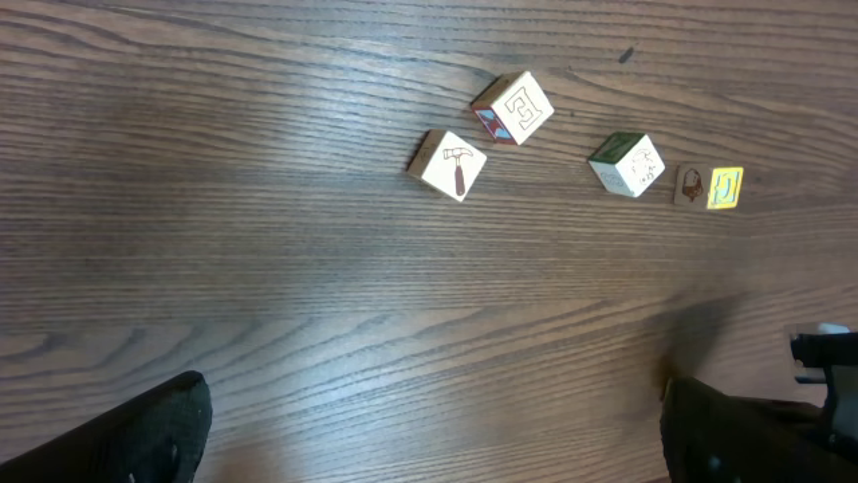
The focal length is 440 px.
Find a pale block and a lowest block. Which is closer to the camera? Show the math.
Pale block: at (626, 163), depth ≈ 27.8 cm
Lowest block: at (448, 161), depth ≈ 24.2 cm
Compare the depths: 24.2 < 27.8
Answer: lowest block
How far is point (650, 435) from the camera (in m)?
0.405
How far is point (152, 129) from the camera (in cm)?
21.9
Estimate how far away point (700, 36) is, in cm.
31.0
